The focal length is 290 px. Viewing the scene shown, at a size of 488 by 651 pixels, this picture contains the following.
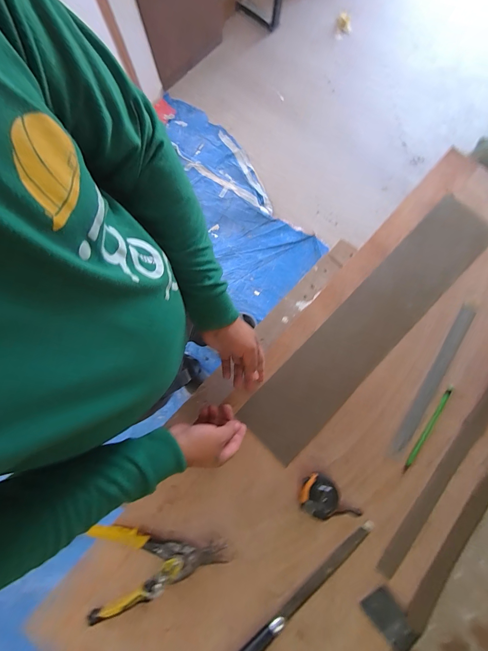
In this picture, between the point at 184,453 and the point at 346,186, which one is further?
the point at 346,186

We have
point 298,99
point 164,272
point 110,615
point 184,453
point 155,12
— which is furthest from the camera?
point 298,99

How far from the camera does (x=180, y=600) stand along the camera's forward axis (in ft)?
1.633

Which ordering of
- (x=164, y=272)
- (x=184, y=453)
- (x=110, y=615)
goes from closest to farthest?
(x=164, y=272) → (x=184, y=453) → (x=110, y=615)

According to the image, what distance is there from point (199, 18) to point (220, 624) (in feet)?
7.419

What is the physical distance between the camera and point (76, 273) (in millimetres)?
203

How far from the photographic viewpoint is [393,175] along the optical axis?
1.485 m

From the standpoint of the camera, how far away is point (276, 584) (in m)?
0.490

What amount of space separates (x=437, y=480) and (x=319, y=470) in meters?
0.207

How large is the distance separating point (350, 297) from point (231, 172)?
123.1 cm

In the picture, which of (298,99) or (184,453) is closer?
(184,453)

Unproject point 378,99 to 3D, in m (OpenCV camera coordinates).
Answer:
(0.721, -1.211, 1.576)

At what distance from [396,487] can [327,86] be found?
1977mm

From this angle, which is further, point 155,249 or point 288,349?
point 288,349

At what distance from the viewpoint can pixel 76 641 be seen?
1.530 ft

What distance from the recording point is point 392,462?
51.2 centimetres

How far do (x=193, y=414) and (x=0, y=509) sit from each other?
0.292 m

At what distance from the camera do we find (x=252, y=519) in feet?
1.674

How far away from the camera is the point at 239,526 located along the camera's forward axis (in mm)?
509

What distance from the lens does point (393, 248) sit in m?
0.589

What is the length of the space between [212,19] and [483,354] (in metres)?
2.020

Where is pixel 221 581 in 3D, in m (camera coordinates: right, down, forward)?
(-0.038, 0.438, 0.504)

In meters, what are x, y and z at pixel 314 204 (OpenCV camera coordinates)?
(0.358, -0.614, 1.490)
